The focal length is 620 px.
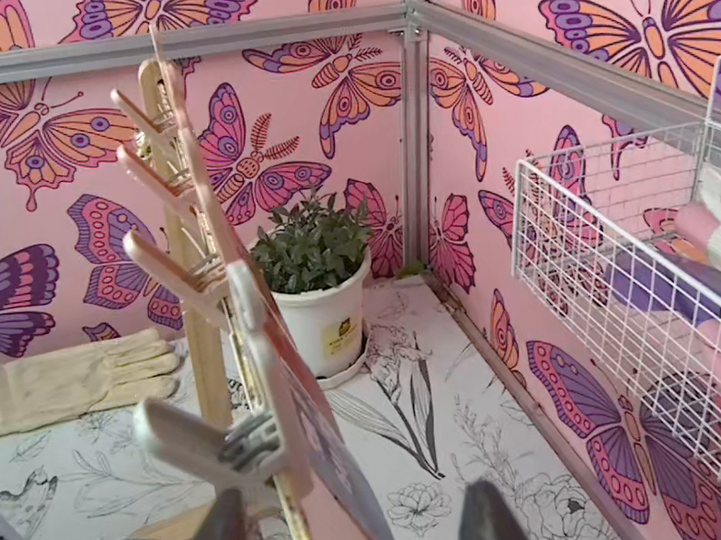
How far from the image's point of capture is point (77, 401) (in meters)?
0.810

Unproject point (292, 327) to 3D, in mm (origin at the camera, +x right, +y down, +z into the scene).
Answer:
(-82, 58, 760)

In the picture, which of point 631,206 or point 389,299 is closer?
point 631,206

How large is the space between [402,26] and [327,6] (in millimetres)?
110

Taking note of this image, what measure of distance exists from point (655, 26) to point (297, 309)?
1.522 feet

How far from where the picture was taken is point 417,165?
96.4 centimetres

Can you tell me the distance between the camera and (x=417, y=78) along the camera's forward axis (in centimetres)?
89.2

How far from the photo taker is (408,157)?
961 millimetres

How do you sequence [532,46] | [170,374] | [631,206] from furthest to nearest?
[170,374], [532,46], [631,206]

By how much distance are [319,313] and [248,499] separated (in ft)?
2.050

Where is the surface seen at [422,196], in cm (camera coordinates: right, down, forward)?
(9.8, -11.5, 99.3)

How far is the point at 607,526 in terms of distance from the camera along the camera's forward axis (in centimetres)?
65.8

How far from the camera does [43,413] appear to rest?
798 mm

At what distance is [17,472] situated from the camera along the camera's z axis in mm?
736

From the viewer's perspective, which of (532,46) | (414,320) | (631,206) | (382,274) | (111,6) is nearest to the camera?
(631,206)

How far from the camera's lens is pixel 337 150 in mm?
930

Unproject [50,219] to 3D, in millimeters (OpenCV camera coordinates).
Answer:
(-420, -68, 831)

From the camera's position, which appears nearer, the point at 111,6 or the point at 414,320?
the point at 111,6

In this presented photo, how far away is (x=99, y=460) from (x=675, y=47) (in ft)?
2.336

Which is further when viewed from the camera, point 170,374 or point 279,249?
point 170,374

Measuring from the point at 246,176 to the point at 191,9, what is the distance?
23.5 cm

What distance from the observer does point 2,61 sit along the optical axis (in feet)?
2.311

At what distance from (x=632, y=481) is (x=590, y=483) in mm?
47
